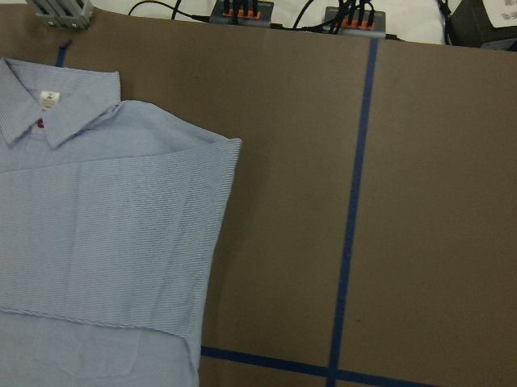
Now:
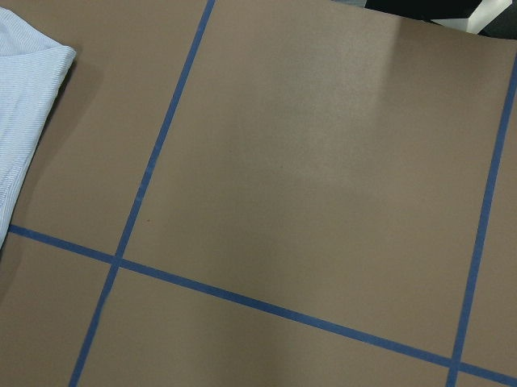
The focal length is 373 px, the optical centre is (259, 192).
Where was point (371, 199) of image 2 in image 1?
out of view
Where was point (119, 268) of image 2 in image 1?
[338, 381]
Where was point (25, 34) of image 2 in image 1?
[176, 128]
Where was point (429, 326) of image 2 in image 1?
out of view
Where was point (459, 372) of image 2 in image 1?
out of view
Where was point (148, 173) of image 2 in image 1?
[344, 269]
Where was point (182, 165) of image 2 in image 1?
[381, 256]
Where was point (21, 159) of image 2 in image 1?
[204, 271]
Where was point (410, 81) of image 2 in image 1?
out of view
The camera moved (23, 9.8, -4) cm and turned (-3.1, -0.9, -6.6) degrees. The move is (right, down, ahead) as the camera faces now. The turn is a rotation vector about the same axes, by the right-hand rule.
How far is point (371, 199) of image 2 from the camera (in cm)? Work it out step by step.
Same point in image 1: out of view, so can't triangulate
Depth ≈ 44.4 cm
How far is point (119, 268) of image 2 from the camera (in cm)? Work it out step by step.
Same point in image 1: (338, 381)
Lens distortion: small
Without the rotation = (338, 381) rotated by (3.1, 0.9, 6.6) degrees = (321, 365)
Parallax in x = 321 - 119 = 202 px
Pixels from centre = 321 - 259 = 62 px
Depth = (focal length * move right - pixels from centre * move ahead) / parallax = (373 * 23 - 62 * (-4)) / 202 = (8579 - (-248)) / 202 = 8827 / 202 = 43.7 cm
